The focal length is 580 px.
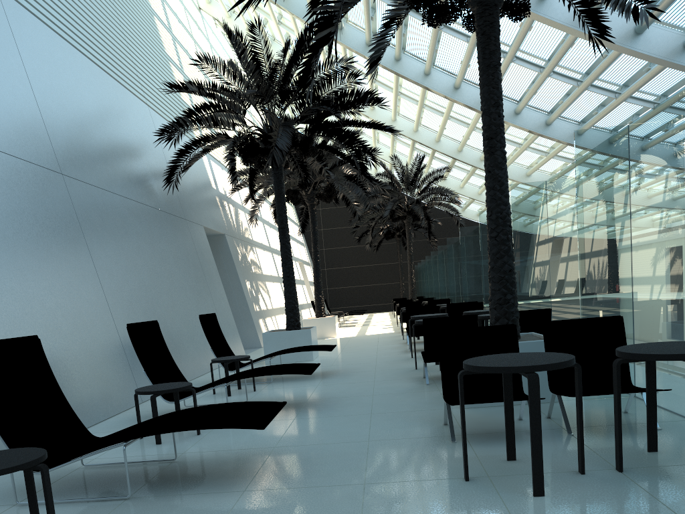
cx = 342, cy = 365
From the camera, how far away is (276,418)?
6336 millimetres

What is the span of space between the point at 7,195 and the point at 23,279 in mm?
1017

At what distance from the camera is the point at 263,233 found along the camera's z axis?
868 inches

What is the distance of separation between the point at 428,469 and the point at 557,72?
13456 mm

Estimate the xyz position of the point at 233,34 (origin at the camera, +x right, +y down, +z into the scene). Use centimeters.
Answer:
(-195, -589, 1037)

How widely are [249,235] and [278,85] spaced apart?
8254 mm

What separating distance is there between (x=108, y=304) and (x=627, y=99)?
13.0 metres

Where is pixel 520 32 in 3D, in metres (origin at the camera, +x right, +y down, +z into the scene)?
(3.85, -7.21, 12.63)

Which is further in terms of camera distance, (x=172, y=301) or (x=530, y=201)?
(x=172, y=301)

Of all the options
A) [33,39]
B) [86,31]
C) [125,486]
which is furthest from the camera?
[86,31]

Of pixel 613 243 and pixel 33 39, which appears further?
pixel 33 39

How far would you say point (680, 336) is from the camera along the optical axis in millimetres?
4889

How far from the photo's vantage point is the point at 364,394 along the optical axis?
7.38 meters

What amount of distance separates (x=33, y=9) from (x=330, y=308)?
93.9 feet

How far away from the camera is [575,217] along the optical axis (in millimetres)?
7250

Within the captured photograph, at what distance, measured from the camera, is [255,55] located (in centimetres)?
1078

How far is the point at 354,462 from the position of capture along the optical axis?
14.6ft

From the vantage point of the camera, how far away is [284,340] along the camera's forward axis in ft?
38.8

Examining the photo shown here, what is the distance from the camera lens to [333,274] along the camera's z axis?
120 feet

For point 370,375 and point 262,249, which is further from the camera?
point 262,249

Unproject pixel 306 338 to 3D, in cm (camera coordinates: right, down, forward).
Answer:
(-74, -55, 1179)

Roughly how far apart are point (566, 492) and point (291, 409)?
3.83 m

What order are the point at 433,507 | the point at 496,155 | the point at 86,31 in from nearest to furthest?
the point at 433,507, the point at 496,155, the point at 86,31
